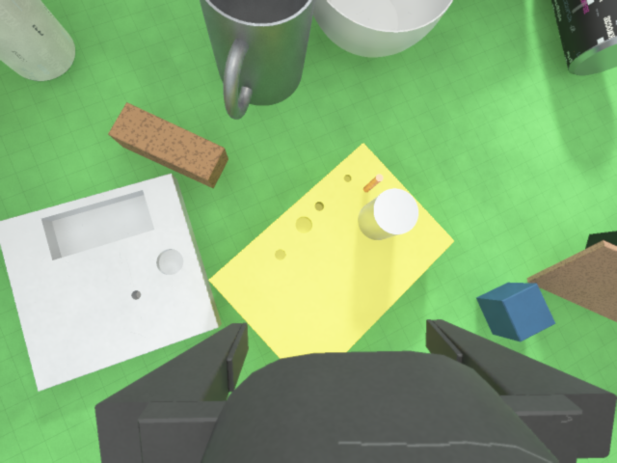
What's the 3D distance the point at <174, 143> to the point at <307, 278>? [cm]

14.7

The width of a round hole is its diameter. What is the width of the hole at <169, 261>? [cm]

2.0

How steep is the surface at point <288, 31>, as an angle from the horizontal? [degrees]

90

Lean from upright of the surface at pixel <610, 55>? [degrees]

0

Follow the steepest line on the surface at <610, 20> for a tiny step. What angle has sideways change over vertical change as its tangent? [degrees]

44

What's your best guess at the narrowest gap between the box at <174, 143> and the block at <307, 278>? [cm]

6.1

